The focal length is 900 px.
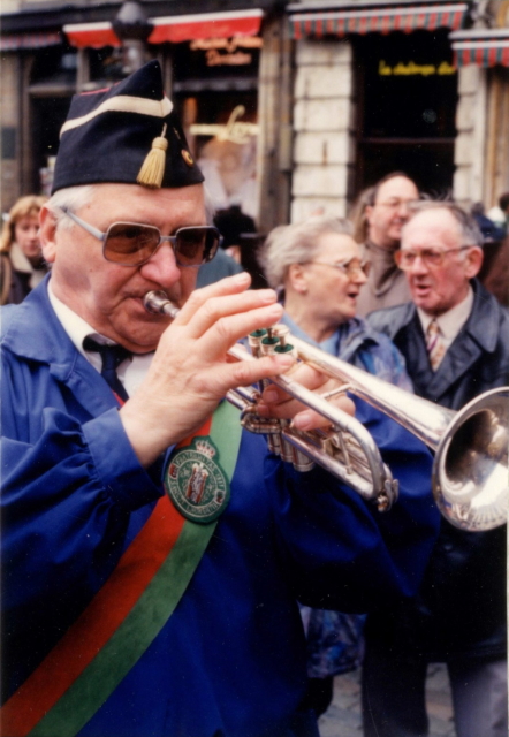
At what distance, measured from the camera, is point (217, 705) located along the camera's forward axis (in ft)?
6.03

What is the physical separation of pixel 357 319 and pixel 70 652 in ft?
8.06

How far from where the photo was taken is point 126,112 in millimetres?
2092

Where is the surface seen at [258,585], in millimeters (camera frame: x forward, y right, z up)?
(1963, 9, -474)

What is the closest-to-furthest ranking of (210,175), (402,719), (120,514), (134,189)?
(120,514), (134,189), (402,719), (210,175)

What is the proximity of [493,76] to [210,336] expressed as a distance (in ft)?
27.7

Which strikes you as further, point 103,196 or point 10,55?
point 10,55

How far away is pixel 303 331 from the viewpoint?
3.93 meters

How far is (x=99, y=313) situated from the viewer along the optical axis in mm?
2037

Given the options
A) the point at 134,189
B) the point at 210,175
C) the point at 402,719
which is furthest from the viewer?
the point at 210,175

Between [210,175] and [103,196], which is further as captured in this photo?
[210,175]

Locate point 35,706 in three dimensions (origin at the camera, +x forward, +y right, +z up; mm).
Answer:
(1798, -439, -677)

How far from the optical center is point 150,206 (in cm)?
202

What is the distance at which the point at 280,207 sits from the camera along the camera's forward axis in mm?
10820

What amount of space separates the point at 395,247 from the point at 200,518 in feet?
10.9

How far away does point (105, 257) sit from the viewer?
2008mm

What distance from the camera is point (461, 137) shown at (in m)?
9.52

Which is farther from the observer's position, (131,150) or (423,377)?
(423,377)

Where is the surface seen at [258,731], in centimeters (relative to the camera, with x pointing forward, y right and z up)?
(191, 1, -77)

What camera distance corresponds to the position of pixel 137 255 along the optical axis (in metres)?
2.02

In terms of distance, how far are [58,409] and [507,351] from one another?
7.20 feet

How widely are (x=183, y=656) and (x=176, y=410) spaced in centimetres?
53

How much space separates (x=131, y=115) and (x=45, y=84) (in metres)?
11.0
